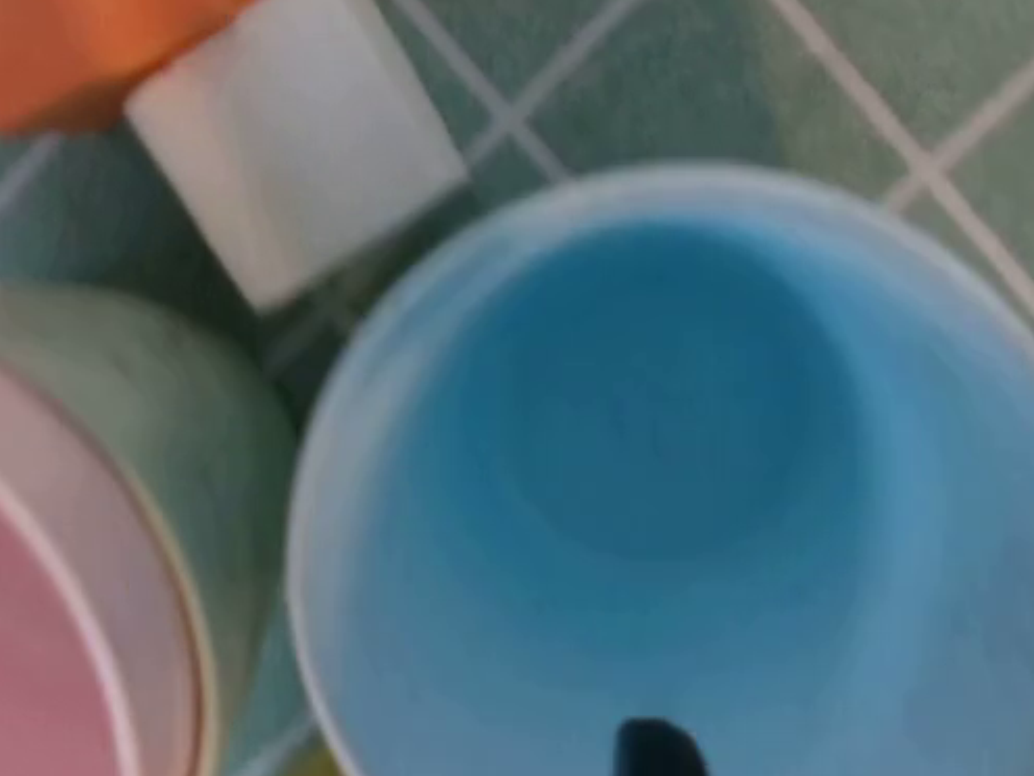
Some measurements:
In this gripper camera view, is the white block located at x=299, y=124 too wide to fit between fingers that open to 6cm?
no
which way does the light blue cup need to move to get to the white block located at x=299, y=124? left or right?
left
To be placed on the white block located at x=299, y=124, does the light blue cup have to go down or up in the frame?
up
